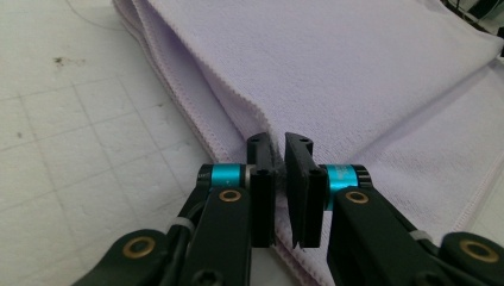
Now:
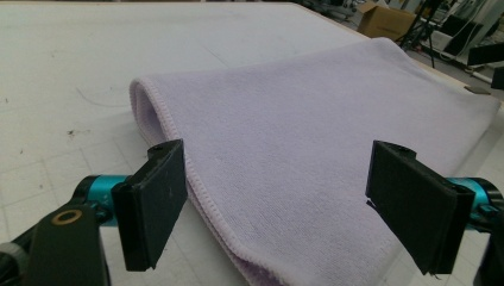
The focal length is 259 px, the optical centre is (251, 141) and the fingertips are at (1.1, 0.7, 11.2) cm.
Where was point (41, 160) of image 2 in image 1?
[17, 96]
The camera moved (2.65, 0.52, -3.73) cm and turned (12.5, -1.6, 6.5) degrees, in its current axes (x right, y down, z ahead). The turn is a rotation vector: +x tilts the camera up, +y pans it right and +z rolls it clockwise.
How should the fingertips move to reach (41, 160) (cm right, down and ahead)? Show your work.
Same point in image 1: (17, 96)
Lens distortion: small
With the camera's turn undone = (17, 96) rotated by (-12.5, 1.6, -6.5) degrees = (30, 179)
Shift in y = 179 - 160 = 19 px
Pixels from centre = 179 - 141 = 38 px
Depth = (focal length * move down - pixels from centre * move ahead) / shift = (259 * 0.52 - 38 * (-3.73)) / 19 = (134.68 - (-141.74)) / 19 = 276.42 / 19 = 14.5 cm
Right of the camera: about -11.9 cm
Down from the camera: about 1.0 cm
Offset = (right, down, depth) - fingertips = (-11.9, 1.0, 14.5) - (1.1, 0.7, 11.2) = (-13.0, 0.3, 3.3) cm
Between the fingers? no
